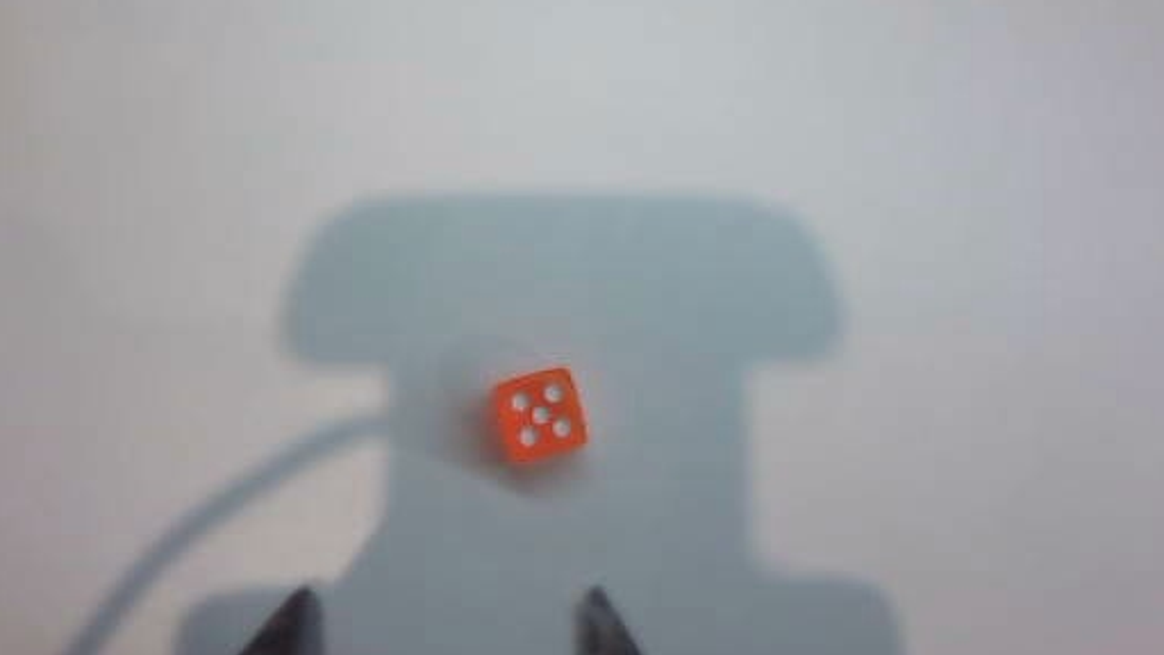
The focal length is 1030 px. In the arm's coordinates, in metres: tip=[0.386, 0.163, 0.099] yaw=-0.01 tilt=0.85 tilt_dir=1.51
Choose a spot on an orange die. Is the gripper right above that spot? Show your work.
Orange die: pixel (539, 419)
Spot straight below the gripper: (466, 556)
Gap right in the image ≈ 0.010 m
Gap up in the image ≈ 0.018 m
Image right, in the arm's axes = (cos(yaw), sin(yaw)) = (cos(-0.01), sin(-0.01)) = (1.000, -0.010)
Image up, in the arm's axes = (-sin(yaw), cos(yaw)) = (0.010, 1.000)
Move = gap right * image right + gap up * image up = 0.010 * (1.000, -0.010) + 0.018 * (0.010, 1.000) = (0.010, 0.018) m
Goal = tip + move = (0.386, 0.163) + (0.010, 0.018) = (0.396, 0.181) m
Distance to move = sqrt(0.010^2 + 0.018^2) = 0.021 m
Lined up (within 0.02 m)? 0.021 >= 0.02, so no
